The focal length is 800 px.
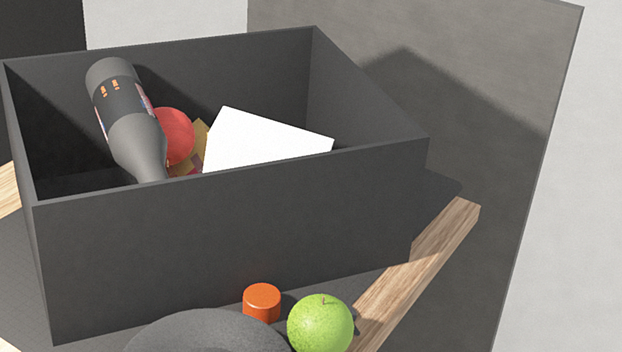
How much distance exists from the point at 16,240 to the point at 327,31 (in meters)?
0.659

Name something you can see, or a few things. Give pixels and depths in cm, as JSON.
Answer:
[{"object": "cylinder", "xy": [262, 302], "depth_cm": 82.1}, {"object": "bottle", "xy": [127, 119], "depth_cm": 84.9}]

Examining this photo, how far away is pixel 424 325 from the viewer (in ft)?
5.083

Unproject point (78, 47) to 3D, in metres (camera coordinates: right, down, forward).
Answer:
(-0.382, -0.211, 1.314)

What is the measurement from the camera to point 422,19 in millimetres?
1257

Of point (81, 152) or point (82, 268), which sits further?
point (81, 152)

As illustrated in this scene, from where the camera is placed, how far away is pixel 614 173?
2424 mm

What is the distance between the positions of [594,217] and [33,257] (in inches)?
67.97

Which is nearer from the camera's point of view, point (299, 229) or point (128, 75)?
point (299, 229)

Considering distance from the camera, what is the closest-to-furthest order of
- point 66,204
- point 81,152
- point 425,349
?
1. point 66,204
2. point 81,152
3. point 425,349

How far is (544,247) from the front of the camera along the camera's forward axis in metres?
2.095

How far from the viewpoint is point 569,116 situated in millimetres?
2712

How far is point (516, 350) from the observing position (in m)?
1.774

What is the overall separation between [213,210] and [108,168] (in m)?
0.323

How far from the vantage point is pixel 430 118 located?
1.331 metres

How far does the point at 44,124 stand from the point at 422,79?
0.612 m

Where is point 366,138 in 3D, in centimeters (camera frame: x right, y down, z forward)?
(6.7, -4.5, 96.4)

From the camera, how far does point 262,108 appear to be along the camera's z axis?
1.091 meters
